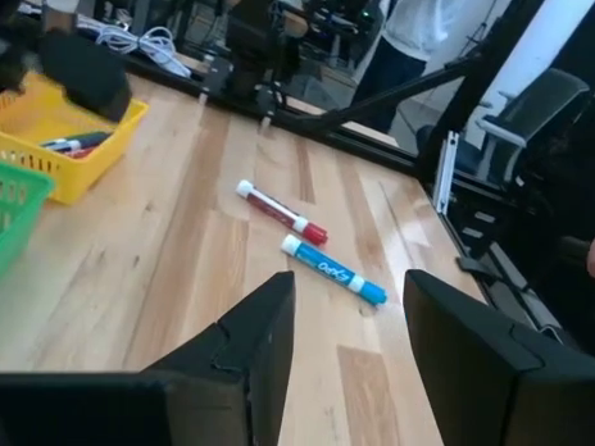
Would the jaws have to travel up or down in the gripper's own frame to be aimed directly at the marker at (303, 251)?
down
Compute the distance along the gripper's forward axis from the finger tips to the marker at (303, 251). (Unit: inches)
11.8 inches
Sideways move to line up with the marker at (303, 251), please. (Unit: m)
left 0.024 metres
